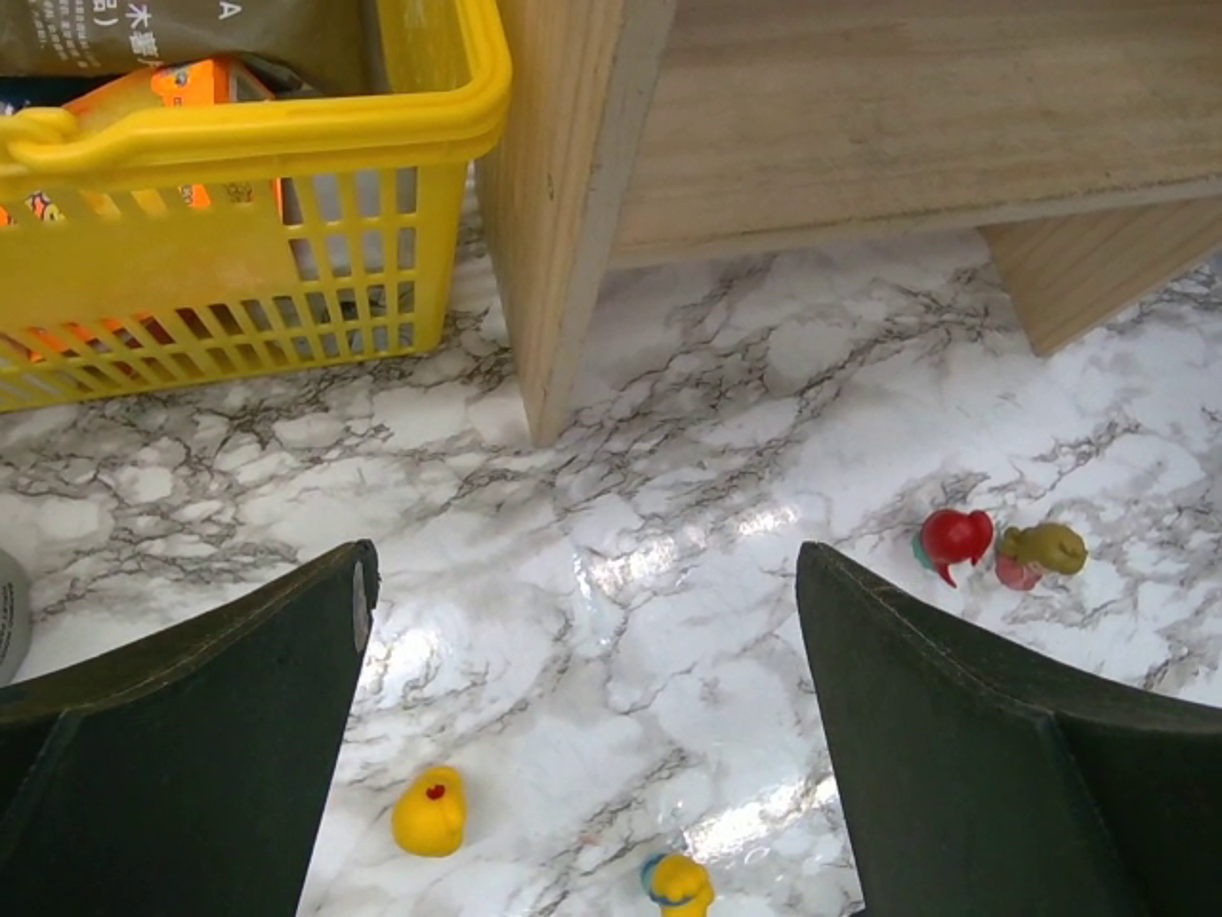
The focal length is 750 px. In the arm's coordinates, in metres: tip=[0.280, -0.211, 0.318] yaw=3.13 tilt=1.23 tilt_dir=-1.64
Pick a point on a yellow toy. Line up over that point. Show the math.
Yellow toy: pixel (430, 812)
Spot straight below the gripper: (512, 678)
Offset right in the image ≈ -0.037 m
Offset up in the image ≈ -0.066 m
Image right, in the arm's axes = (cos(yaw), sin(yaw)) = (cos(3.13), sin(3.13)) = (-1.000, 0.012)
Image up, in the arm's axes = (-sin(yaw), cos(yaw)) = (-0.012, -1.000)
Move = offset right * image right + offset up * image up = -0.037 * (-1.000, 0.012) + (-0.066) * (-0.012, -1.000) = (0.038, 0.066) m
Target = tip + move = (0.280, -0.211) + (0.038, 0.066) = (0.318, -0.145) m
Distance to move = sqrt(0.038^2 + 0.066^2) = 0.076 m
Lined up to begin with (within 0.02 m)? 0.076 >= 0.02, so no
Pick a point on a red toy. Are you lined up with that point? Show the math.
Red toy: pixel (951, 535)
Spot straight below the gripper: (512, 678)
Offset right in the image ≈ 0.259 m
Offset up in the image ≈ 0.083 m
Image right, in the arm's axes = (cos(yaw), sin(yaw)) = (cos(3.13), sin(3.13)) = (-1.000, 0.012)
Image up, in the arm's axes = (-sin(yaw), cos(yaw)) = (-0.012, -1.000)
Move = offset right * image right + offset up * image up = 0.259 * (-1.000, 0.012) + 0.083 * (-0.012, -1.000) = (-0.260, -0.080) m
Target = tip + move = (0.280, -0.211) + (-0.260, -0.080) = (0.020, -0.291) m
Distance to move = sqrt((-0.260)^2 + (-0.080)^2) = 0.272 m
Lined up (within 0.02 m)? 0.272 >= 0.02, so no
